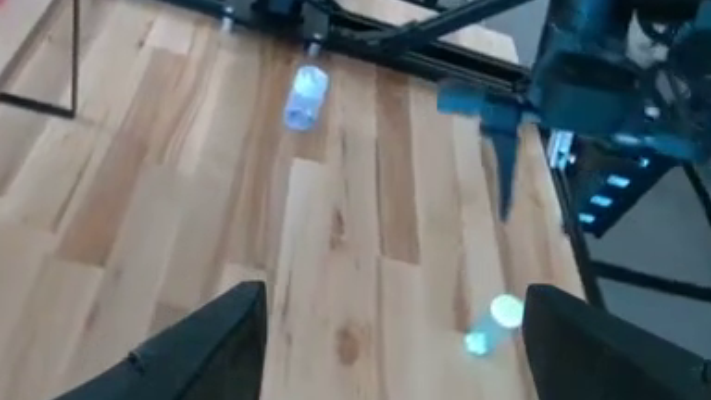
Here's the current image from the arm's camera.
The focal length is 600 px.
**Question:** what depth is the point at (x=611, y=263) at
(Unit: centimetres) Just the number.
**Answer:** 204.0

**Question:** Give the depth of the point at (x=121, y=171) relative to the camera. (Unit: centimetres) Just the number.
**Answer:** 51.6

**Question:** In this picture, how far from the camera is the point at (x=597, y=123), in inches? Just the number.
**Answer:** 16.3

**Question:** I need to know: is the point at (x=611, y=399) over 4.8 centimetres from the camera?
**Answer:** Yes.

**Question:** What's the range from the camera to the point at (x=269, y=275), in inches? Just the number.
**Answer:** 19.6

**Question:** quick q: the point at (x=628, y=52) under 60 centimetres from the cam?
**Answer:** Yes.

